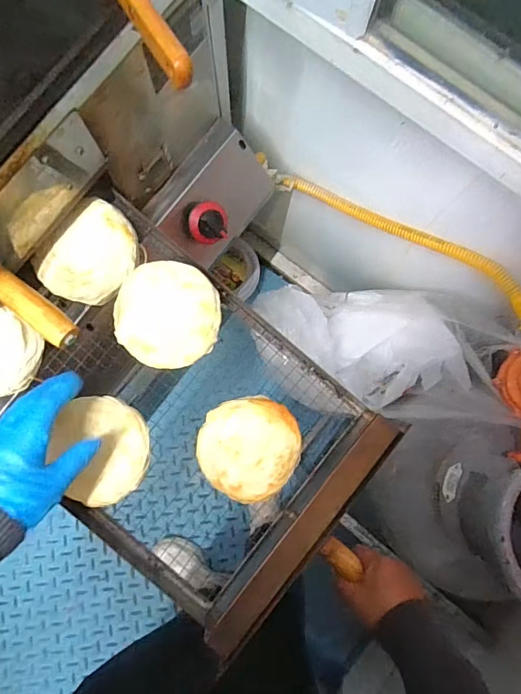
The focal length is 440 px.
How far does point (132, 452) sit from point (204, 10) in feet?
1.500

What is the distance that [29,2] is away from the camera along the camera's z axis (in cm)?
39.2

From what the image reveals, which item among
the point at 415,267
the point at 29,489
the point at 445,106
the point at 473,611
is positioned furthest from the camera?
the point at 415,267

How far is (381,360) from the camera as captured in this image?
0.692 meters

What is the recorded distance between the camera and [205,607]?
0.479m

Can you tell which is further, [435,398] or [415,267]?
[415,267]

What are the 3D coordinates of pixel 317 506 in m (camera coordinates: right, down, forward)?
(0.058, 0.164, 0.452)

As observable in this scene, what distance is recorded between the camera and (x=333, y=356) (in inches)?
24.91

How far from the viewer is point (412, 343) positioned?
0.676 metres

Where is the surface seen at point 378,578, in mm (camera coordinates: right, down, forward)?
(121, 237, 451)

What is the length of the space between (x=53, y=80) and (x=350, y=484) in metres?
0.447

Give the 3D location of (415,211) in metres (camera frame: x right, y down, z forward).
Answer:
(0.230, -0.202, 0.655)

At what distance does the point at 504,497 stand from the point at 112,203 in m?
0.539

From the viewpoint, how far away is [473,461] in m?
0.574

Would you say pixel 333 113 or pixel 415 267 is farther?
pixel 415 267

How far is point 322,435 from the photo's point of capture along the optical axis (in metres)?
0.517

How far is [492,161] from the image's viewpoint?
1.376 ft

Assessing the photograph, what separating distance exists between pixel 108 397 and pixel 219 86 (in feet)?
1.357

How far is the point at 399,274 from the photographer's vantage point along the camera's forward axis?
1014 mm

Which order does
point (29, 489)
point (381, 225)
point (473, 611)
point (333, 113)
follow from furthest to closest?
1. point (473, 611)
2. point (381, 225)
3. point (333, 113)
4. point (29, 489)

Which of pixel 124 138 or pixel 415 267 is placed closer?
pixel 124 138

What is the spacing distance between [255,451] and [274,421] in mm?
37

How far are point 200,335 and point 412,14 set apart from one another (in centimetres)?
37.1
